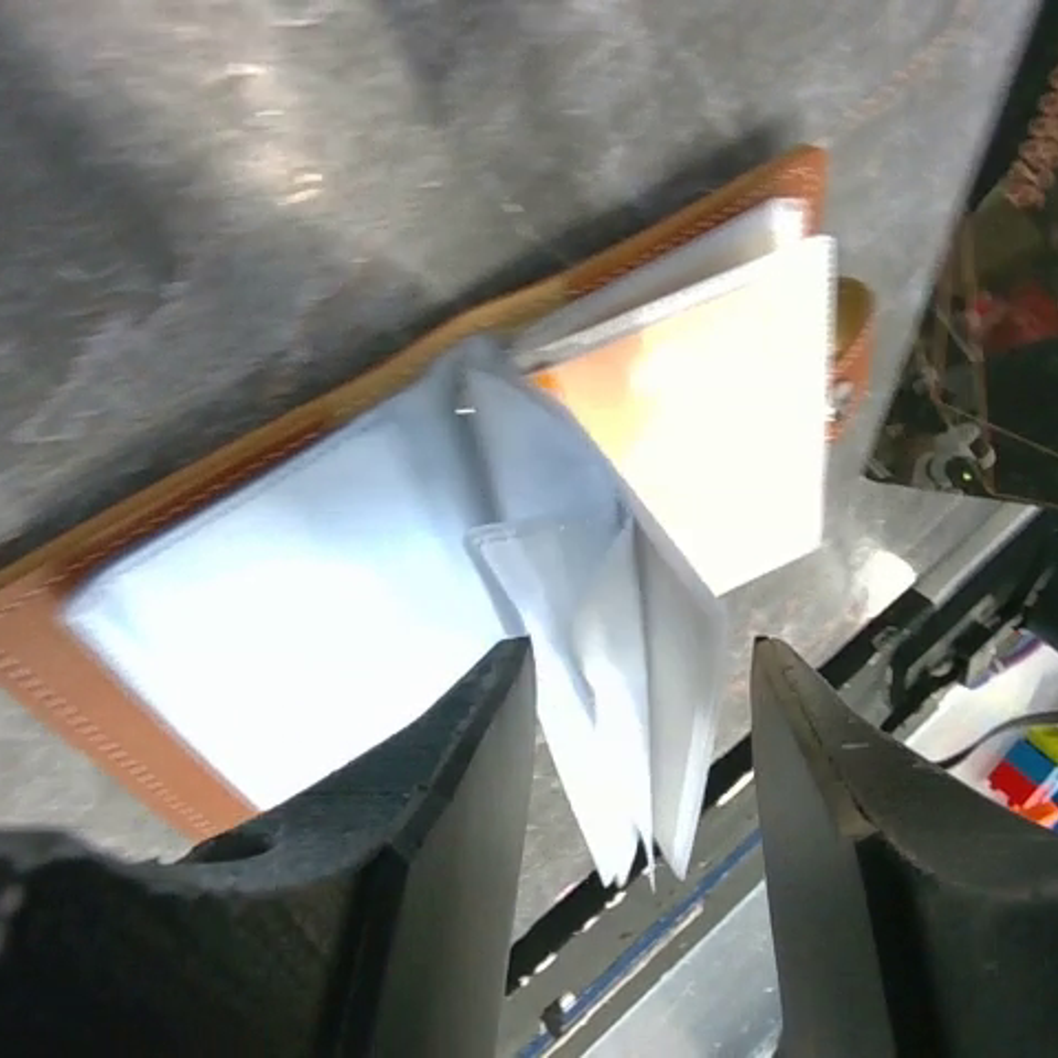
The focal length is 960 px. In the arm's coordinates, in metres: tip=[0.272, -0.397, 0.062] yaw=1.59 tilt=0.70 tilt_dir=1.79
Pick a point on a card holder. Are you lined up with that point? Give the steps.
Card holder: at (5, 622)
Where the gripper would land if lowered straight down: (612, 623)
Offset right in the image ≈ -0.074 m
Offset up in the image ≈ 0.019 m
Image right, in the arm's axes = (cos(yaw), sin(yaw)) = (cos(1.59), sin(1.59)) = (-0.019, 1.000)
Image up, in the arm's axes = (-sin(yaw), cos(yaw)) = (-1.000, -0.019)
Move = offset right * image right + offset up * image up = -0.074 * (-0.019, 1.000) + 0.019 * (-1.000, -0.019) = (-0.018, -0.074) m
Target = tip + move = (0.272, -0.397) + (-0.018, -0.074) = (0.254, -0.471) m
Length of the move = sqrt((-0.018)^2 + (-0.074)^2) = 0.076 m
Lined up (within 0.02 m)? 0.076 >= 0.02, so no
